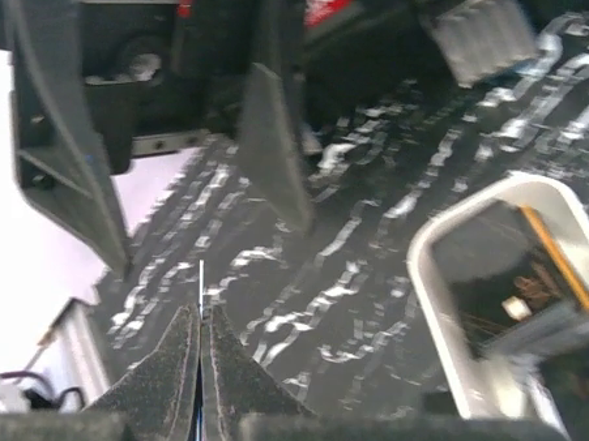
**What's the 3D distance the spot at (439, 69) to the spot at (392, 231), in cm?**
Around 17.8 centimeters.

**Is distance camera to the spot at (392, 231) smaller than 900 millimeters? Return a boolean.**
True

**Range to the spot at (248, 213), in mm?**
Around 671 millimeters.

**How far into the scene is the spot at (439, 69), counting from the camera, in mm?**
Around 589 millimeters.

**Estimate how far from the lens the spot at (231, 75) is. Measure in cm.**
Around 29.2 centimeters.

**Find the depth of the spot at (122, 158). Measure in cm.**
Around 27.9 centimeters.

